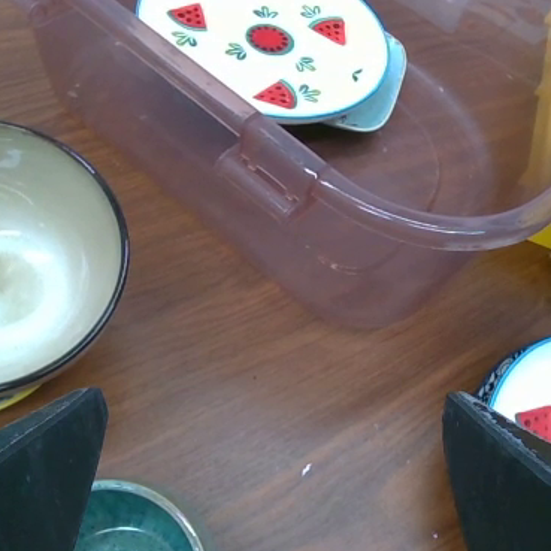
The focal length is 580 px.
- Given the fingertips' 20 cm straight-line range, does the plate at 266,21 lie in range? Reply YES or NO.
= NO.
- In the photo, is the plate at 266,21 right or left of the plastic bin at 362,223?
= left
- Seen from the camera, does the plate at 266,21 have to move closer or farther to get over to the plastic bin at 362,223?
= closer
